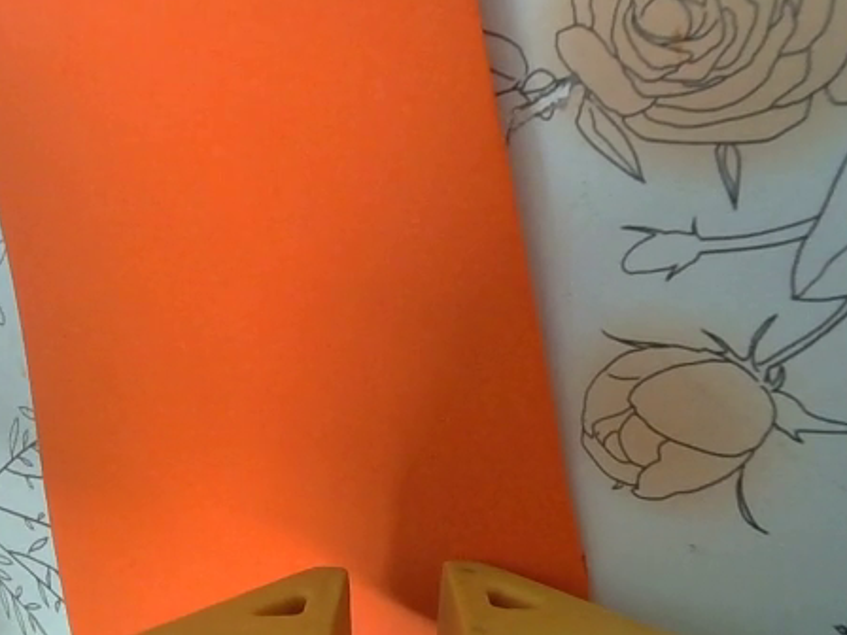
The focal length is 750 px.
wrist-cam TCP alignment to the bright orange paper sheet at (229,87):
22 millimeters to the left; 58 millimeters up
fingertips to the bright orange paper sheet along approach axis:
32 millimeters
